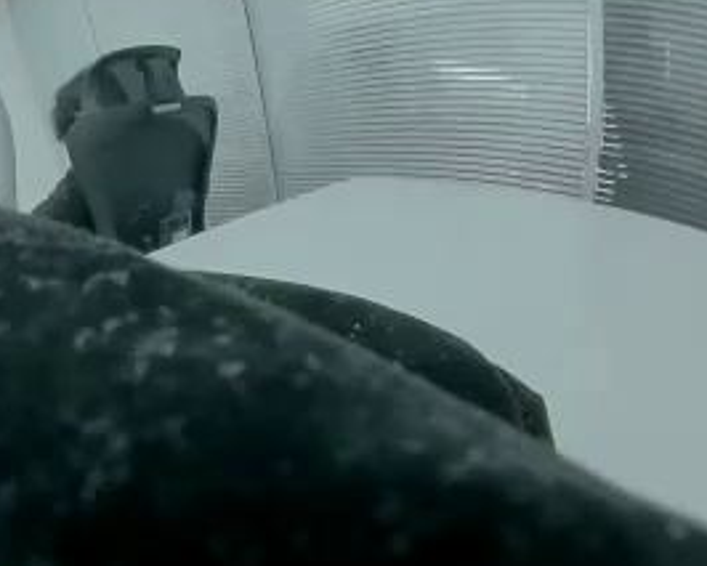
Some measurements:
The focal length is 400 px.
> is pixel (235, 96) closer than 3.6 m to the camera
Yes
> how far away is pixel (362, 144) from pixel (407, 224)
0.95 m
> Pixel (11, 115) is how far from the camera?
2.40 m
